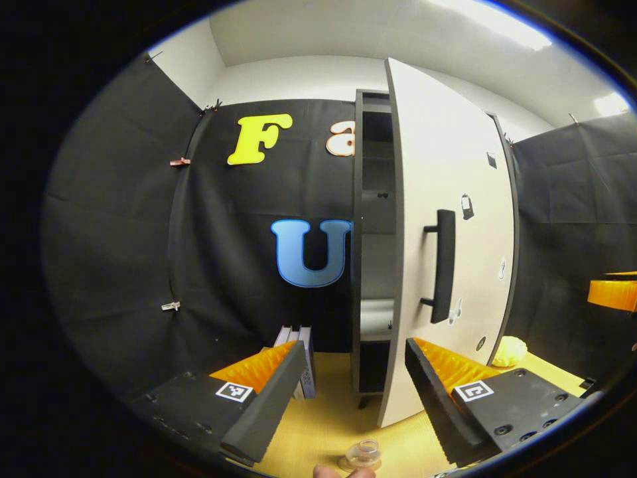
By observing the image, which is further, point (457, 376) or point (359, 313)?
point (359, 313)

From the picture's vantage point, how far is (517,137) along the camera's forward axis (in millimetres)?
802

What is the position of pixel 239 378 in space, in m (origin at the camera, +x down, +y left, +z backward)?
(0.089, 0.050, -0.092)

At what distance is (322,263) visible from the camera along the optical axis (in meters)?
0.838

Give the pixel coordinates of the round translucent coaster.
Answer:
(355, 464)

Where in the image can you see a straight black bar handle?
[444,265]

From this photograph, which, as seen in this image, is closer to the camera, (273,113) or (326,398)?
(326,398)

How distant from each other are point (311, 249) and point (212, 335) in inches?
27.23

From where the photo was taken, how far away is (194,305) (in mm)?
819

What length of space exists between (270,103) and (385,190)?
83.7 centimetres

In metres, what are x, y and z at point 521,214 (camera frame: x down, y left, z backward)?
(-0.165, -1.088, -0.754)

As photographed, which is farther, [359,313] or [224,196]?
[224,196]

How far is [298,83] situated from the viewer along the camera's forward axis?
0.906 metres

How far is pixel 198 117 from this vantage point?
0.833 metres

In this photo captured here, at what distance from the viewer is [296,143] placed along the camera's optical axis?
88.3cm

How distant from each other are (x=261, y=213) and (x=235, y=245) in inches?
7.39

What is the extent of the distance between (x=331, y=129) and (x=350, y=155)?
187 millimetres

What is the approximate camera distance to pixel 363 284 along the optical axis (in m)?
0.670

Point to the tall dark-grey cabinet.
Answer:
(363,265)

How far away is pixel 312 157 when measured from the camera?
0.878m
